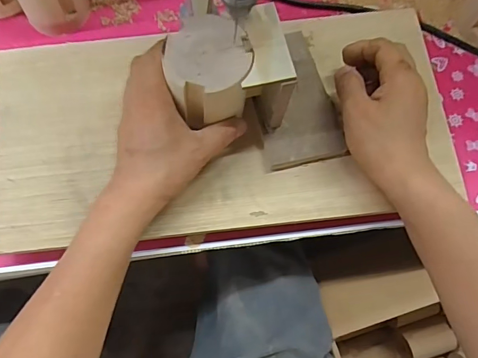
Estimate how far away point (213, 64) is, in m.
0.344
